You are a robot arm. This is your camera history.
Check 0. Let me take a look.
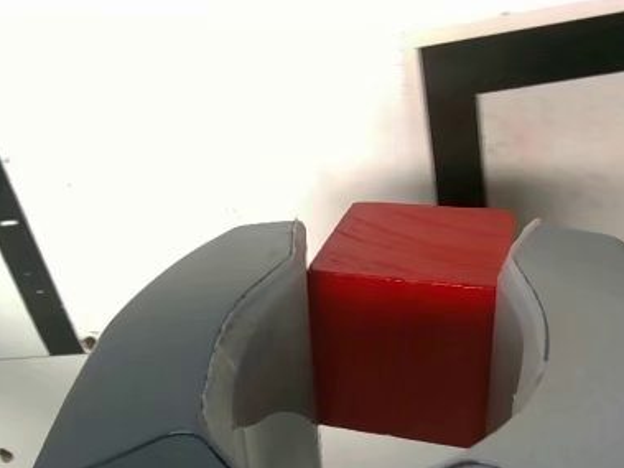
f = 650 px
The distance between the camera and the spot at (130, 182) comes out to 25.8 cm.
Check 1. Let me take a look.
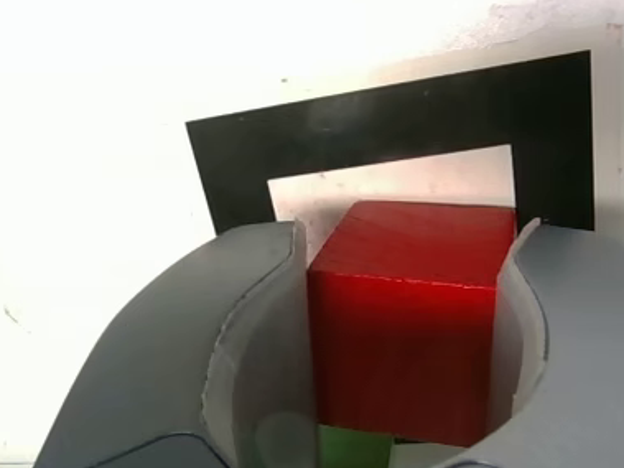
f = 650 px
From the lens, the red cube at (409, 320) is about 12.1 cm away.
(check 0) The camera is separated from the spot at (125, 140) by 25.1 cm.
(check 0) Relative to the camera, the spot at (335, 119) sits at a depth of 23.4 cm.
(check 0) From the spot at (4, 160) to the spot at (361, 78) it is 14.9 cm.
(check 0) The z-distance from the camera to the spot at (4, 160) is 26.3 cm.
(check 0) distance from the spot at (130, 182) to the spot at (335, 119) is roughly 8.6 cm
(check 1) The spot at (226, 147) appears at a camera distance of 16.9 cm.
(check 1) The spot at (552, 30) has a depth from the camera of 14.5 cm.
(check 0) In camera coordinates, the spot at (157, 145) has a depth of 24.9 cm.
